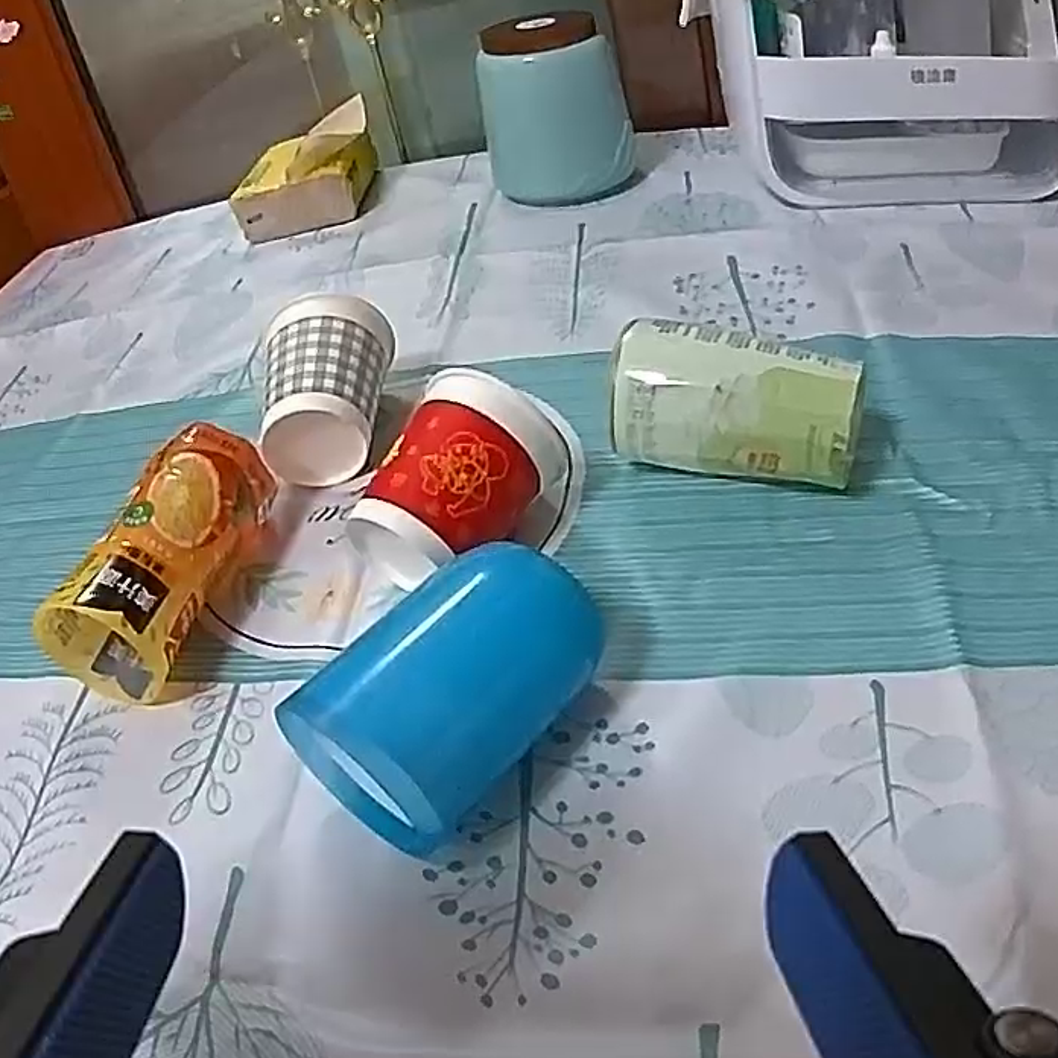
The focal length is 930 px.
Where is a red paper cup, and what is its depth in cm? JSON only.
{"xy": [458, 484], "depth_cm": 36.4}
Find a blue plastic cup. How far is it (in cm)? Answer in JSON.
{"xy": [450, 689], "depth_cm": 29.0}
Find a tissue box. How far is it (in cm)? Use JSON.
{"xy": [306, 181], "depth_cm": 69.1}
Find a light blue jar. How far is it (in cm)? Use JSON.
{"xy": [551, 91], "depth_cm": 58.8}
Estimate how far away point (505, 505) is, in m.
0.378
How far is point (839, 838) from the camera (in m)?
0.276
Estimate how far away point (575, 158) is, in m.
0.623
